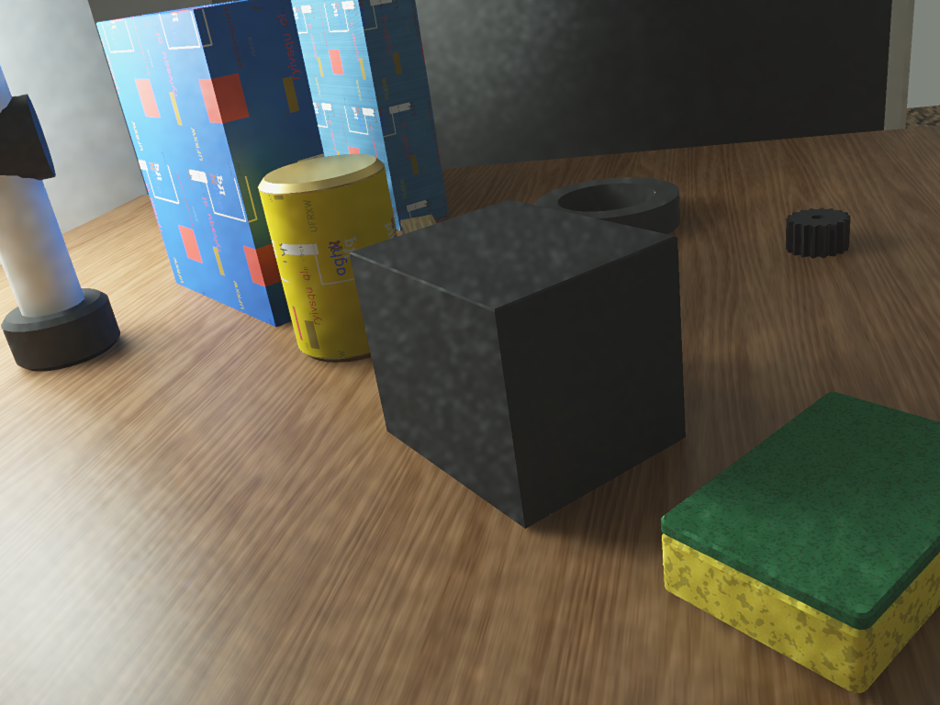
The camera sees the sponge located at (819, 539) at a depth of 26 cm.
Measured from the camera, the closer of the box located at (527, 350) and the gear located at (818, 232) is the box.
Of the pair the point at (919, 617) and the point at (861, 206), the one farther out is the point at (861, 206).
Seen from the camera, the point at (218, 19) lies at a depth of 50 cm.
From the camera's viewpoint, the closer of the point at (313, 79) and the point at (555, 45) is the point at (313, 79).
